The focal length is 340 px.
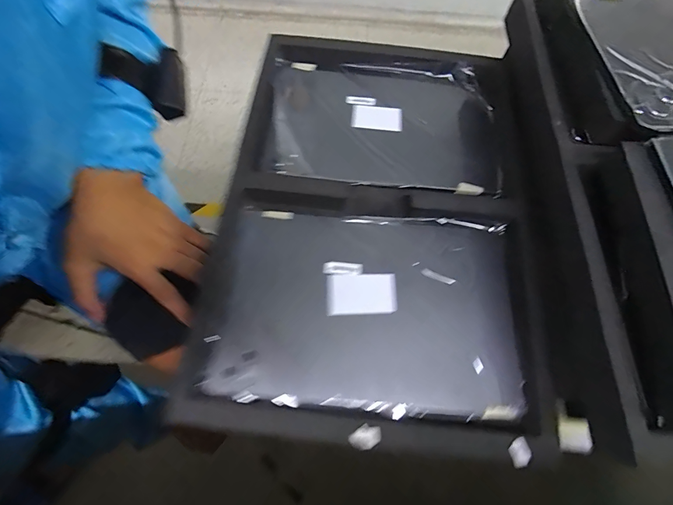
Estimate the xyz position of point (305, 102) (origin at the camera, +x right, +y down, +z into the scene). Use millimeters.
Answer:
(-35, -170, 386)

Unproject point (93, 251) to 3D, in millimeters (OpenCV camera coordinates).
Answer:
(-226, -1, 316)

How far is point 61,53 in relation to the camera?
0.740 ft

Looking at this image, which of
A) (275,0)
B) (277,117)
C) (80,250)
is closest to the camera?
(80,250)

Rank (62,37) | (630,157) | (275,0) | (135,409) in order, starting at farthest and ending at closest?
(275,0), (135,409), (630,157), (62,37)

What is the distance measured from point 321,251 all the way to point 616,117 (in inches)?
10.09

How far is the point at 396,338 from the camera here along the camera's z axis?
0.292 meters

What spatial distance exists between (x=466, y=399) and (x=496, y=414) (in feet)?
0.082

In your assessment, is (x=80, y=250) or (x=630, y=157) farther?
(x=80, y=250)

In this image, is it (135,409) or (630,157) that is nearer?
(630,157)

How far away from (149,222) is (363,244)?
0.214 metres

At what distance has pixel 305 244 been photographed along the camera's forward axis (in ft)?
1.068

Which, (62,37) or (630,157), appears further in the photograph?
(630,157)

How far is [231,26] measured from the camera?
1.320m

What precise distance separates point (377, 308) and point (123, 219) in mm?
257

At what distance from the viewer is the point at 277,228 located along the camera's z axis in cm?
32.9

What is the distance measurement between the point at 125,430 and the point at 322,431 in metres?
0.308

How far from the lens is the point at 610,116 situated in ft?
0.862

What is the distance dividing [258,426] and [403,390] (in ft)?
0.379

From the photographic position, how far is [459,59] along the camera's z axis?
403 millimetres

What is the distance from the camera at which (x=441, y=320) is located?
0.300 m

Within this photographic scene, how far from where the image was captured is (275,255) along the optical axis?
1.053 ft

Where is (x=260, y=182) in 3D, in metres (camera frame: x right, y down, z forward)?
(-0.074, -0.068, 0.332)
